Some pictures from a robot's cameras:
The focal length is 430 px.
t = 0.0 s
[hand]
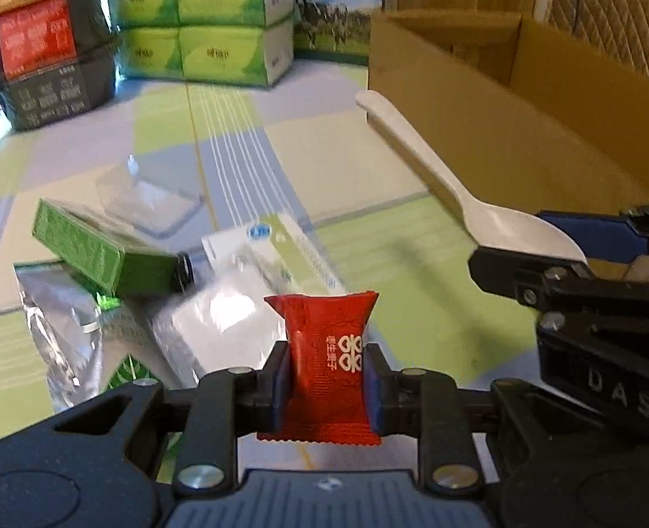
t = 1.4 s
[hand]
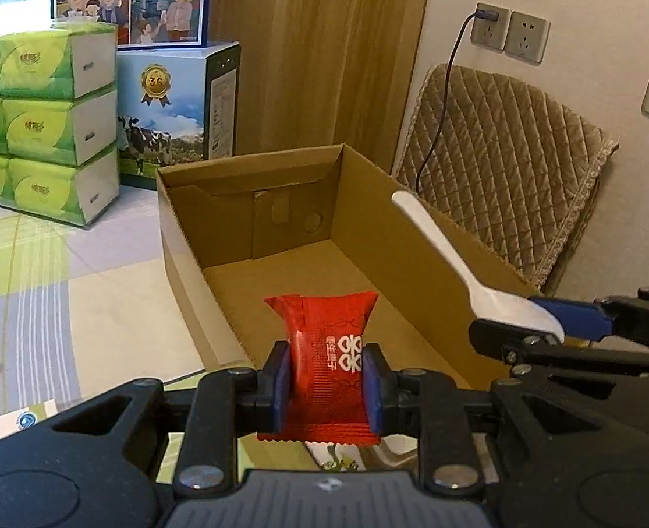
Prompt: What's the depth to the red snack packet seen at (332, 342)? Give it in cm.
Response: 15.0 centimetres

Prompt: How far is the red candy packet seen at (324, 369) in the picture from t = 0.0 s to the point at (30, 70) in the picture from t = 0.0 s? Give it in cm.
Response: 53.1 centimetres

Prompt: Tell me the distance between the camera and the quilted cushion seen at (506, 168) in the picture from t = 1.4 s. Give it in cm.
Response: 71.7 centimetres

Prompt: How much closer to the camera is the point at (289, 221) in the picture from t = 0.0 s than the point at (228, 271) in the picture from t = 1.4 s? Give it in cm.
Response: 15.1 centimetres

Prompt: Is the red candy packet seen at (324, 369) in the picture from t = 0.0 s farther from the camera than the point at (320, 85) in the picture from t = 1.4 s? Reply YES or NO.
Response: NO

